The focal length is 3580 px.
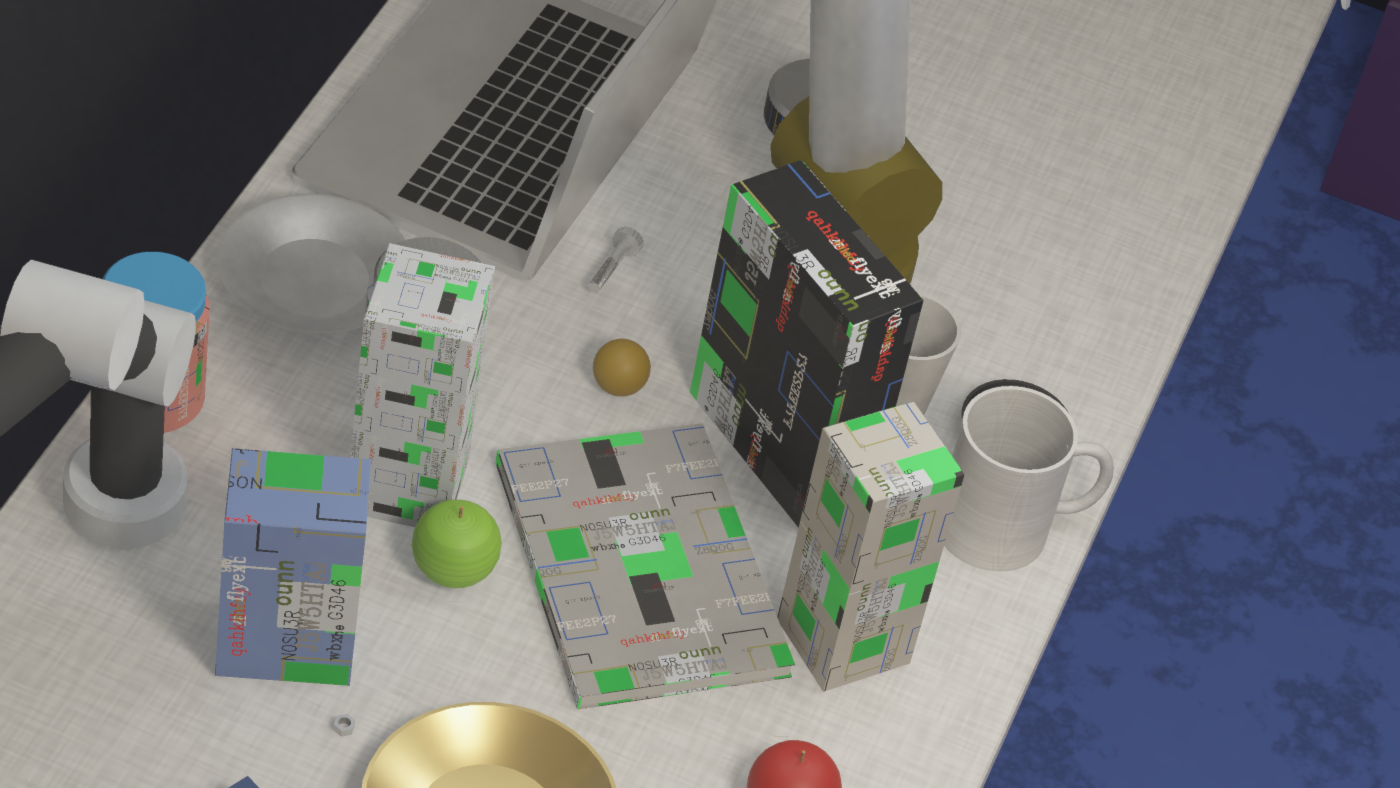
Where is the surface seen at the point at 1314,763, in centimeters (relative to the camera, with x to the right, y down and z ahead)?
(63.8, 38.4, 371.4)

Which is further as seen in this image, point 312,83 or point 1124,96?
point 312,83

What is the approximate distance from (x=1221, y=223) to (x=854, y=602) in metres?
0.61

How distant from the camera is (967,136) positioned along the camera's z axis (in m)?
2.89

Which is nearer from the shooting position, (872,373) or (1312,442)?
(872,373)

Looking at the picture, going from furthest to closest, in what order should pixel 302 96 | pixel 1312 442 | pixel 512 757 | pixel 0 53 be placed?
pixel 1312 442 > pixel 302 96 > pixel 0 53 > pixel 512 757

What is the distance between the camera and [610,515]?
8.344ft

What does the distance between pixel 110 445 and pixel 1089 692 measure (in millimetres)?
1564

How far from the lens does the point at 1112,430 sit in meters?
2.69

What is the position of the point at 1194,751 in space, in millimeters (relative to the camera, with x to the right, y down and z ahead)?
(512, 370, 3703)

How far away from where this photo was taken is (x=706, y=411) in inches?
103.98

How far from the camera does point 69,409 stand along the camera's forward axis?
130.87 inches

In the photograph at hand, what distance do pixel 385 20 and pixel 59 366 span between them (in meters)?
0.76

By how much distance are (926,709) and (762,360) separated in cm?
27.4

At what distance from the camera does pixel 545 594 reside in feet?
8.16

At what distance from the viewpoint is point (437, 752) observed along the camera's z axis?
2.39m

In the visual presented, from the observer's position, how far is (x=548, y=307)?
8.842ft

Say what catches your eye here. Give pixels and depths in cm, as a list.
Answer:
- box (420, 379): 241.9 cm
